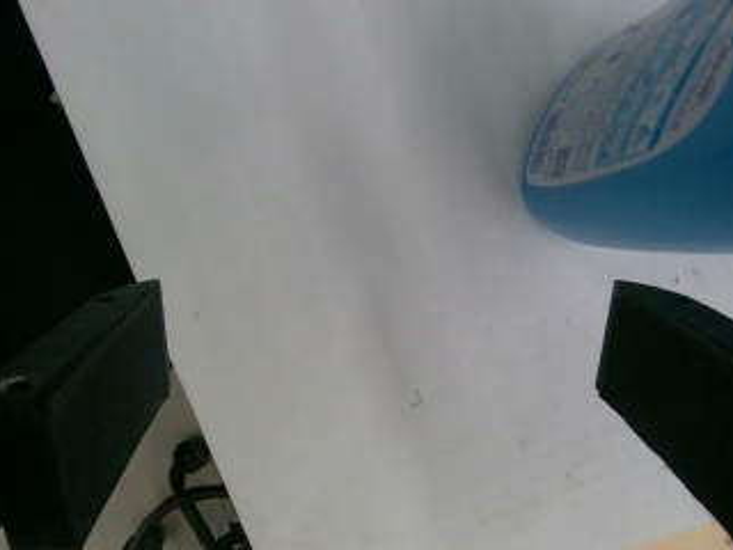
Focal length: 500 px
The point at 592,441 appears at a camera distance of 23.3 cm.
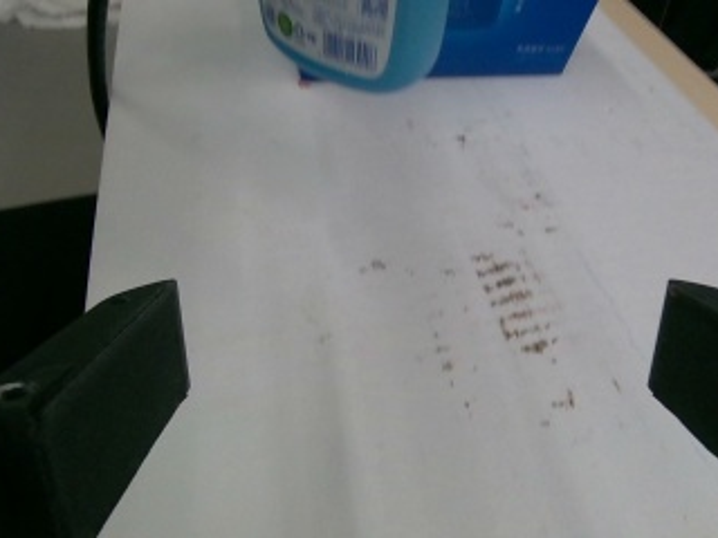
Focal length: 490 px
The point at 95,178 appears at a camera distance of 123.2 cm.
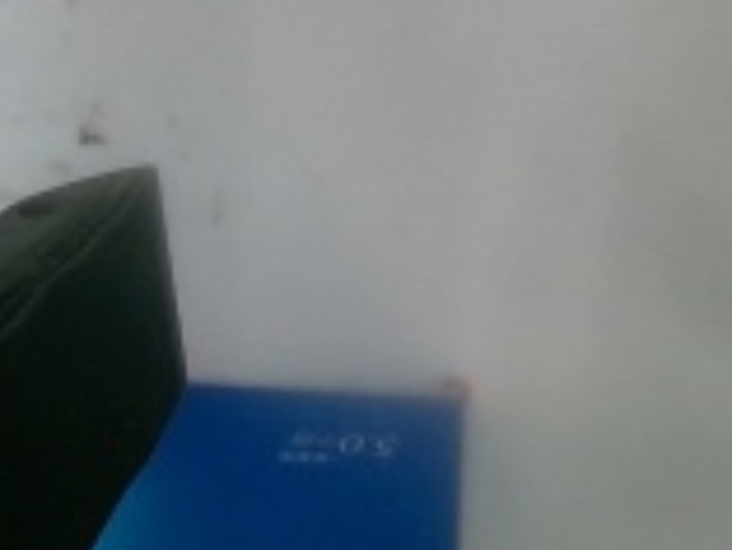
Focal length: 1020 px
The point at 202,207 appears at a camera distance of 31.3 cm.
